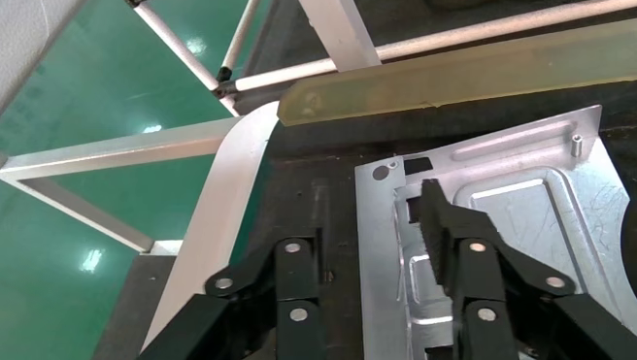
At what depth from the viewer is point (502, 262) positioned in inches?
4.46

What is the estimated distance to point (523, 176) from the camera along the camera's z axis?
18.9cm

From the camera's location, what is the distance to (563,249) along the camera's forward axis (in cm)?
16.3

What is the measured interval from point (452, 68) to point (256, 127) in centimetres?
18.4

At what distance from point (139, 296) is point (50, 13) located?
0.942m

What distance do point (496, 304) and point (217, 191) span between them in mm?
293

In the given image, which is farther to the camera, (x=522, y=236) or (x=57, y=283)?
(x=57, y=283)

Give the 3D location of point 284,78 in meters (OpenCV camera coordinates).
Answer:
(-0.081, -0.253, 1.068)

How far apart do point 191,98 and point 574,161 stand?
1.186 metres

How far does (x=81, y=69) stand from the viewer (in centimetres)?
105.9

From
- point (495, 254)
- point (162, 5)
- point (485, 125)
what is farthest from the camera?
point (162, 5)

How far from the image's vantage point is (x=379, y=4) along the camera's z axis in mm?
988

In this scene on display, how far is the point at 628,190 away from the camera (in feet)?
0.534

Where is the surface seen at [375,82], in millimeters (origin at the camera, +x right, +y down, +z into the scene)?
(36, -62, 268)

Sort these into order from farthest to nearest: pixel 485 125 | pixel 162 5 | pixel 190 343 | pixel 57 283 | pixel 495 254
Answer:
pixel 162 5 → pixel 57 283 → pixel 485 125 → pixel 495 254 → pixel 190 343

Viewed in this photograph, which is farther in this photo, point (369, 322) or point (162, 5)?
point (162, 5)

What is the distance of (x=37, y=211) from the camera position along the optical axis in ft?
3.107

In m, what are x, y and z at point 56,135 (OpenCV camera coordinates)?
(-0.589, -0.100, 0.999)

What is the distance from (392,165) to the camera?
22.4cm

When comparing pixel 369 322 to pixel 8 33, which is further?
pixel 369 322

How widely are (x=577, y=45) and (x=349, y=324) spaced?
0.188 metres

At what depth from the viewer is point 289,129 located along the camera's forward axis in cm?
28.2

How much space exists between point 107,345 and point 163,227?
0.946 ft
